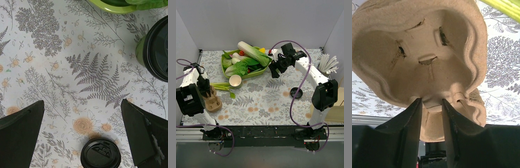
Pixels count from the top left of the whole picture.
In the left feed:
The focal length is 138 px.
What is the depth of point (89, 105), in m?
0.32
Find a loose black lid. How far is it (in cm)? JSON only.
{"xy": [100, 154], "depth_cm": 32.4}
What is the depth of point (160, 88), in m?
0.29
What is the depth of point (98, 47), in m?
0.29
